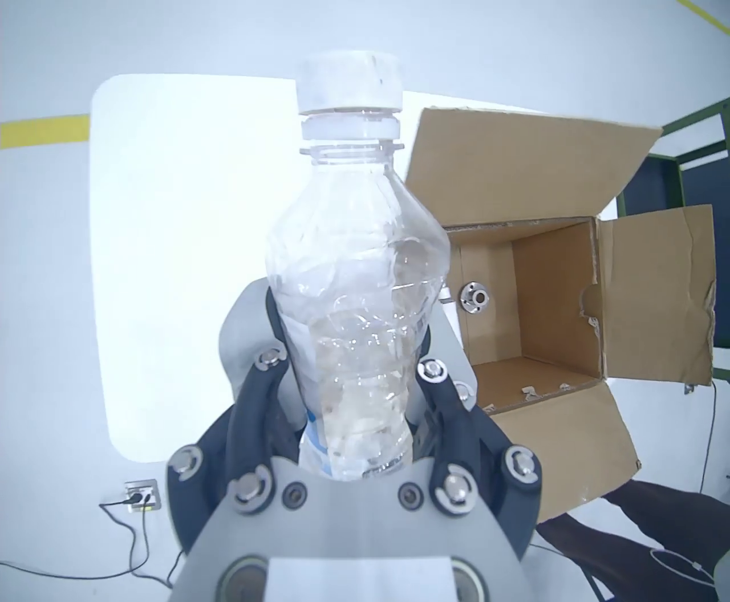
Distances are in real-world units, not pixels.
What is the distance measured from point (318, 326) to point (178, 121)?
487mm

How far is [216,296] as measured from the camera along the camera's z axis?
41.2 centimetres

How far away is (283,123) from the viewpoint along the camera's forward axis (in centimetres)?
42.3

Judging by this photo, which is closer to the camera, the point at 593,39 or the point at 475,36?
the point at 475,36

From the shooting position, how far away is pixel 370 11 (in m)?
1.058

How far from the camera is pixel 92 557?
86.0 centimetres

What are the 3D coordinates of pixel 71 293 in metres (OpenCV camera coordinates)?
(-0.975, -0.032, 0.874)

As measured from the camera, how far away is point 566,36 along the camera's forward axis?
1.273 metres

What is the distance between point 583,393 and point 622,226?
9.09 inches

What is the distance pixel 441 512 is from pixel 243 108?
533mm

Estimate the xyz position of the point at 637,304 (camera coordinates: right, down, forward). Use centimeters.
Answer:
(37.2, 0.2, 33.4)

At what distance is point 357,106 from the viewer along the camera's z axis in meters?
0.069

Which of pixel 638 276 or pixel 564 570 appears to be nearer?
pixel 638 276

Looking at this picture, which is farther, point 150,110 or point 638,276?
point 150,110

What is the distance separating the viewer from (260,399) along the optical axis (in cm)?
7.9

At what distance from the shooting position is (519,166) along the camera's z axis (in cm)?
26.3

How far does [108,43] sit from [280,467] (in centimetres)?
154.1
